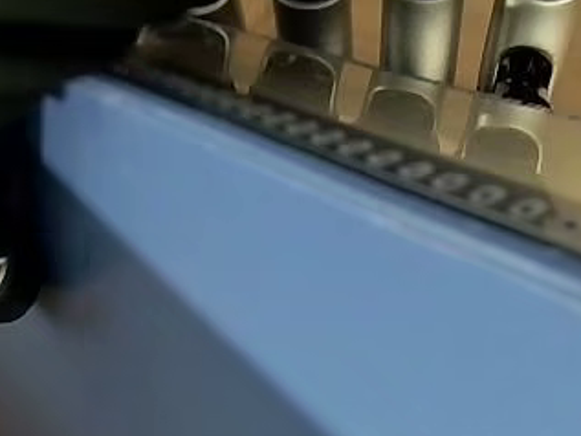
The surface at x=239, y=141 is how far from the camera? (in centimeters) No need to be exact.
~6cm.
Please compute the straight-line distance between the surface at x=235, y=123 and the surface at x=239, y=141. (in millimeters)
~3mm.
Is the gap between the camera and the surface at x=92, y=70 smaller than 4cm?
Nope.
